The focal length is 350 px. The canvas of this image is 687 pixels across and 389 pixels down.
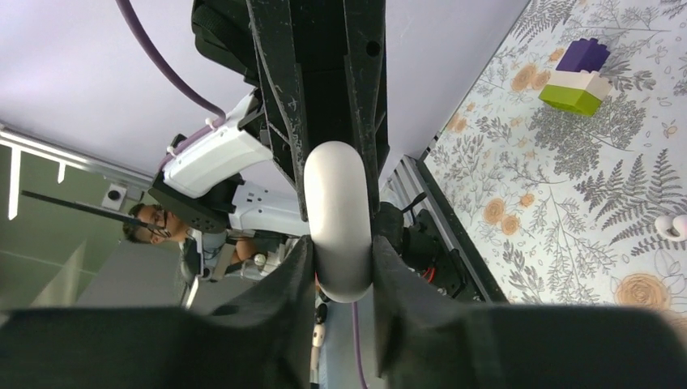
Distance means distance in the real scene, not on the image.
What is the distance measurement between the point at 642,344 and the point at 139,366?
45 millimetres

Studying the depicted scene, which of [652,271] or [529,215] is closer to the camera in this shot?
[652,271]

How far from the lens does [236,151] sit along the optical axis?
1.254ft

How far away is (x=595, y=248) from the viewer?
0.354 m

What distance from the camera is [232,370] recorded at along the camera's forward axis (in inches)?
1.87

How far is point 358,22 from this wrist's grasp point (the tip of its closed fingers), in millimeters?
108

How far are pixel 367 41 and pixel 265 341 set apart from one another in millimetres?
158

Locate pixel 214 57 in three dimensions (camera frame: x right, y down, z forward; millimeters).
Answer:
(-108, -115, 284)

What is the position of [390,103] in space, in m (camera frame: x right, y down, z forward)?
(0.095, -0.209, 0.768)

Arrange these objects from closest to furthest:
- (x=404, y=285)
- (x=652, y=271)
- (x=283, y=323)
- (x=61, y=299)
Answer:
(x=283, y=323)
(x=404, y=285)
(x=652, y=271)
(x=61, y=299)

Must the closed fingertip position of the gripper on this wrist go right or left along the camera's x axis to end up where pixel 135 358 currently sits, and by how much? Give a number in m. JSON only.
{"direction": "left", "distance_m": 0.018}

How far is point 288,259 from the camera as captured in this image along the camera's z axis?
113 millimetres

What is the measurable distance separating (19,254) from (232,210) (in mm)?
3341

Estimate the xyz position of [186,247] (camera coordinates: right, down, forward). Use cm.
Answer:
(-35.1, 10.8, 76.5)

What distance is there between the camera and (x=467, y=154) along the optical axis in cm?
61.2

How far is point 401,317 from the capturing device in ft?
0.216

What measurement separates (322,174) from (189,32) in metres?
0.679

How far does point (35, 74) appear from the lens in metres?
0.671

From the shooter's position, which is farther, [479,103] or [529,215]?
[479,103]

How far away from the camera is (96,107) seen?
71.4cm

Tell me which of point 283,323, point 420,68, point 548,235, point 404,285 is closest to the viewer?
point 283,323

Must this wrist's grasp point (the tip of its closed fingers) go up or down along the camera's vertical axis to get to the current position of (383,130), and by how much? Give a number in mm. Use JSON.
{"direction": "up", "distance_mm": 61}

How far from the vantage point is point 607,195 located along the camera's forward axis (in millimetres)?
362

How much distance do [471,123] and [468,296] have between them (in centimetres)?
31.1

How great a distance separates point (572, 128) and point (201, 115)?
26.58 inches

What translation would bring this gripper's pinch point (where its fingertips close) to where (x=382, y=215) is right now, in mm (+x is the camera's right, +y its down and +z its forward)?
(55, 8, 385)

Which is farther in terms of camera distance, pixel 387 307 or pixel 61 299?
pixel 61 299
